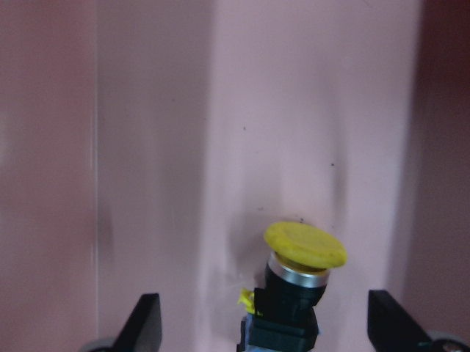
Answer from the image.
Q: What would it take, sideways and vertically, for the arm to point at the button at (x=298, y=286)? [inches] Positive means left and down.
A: [-0.6, -0.4]
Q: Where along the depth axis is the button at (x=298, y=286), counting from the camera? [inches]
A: 5.9
